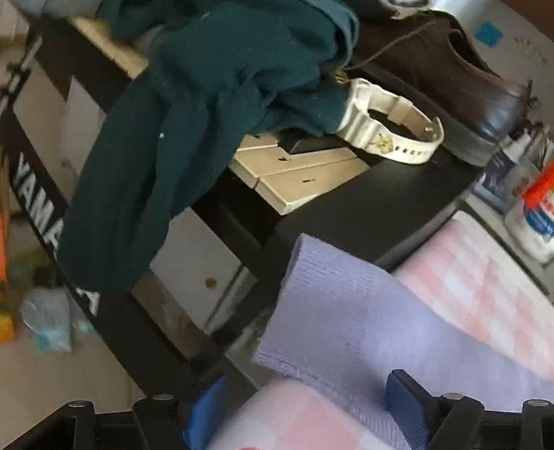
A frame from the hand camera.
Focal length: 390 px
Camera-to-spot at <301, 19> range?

It's 23.3 centimeters away.

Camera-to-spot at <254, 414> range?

It's 12.2 centimeters away.

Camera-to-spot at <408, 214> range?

It's 23.9 centimeters away.

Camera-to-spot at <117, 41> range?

It's 25.7 centimeters away.

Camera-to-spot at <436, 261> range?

It's 27.4 centimeters away.

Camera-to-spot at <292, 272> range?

It's 17.3 centimeters away.

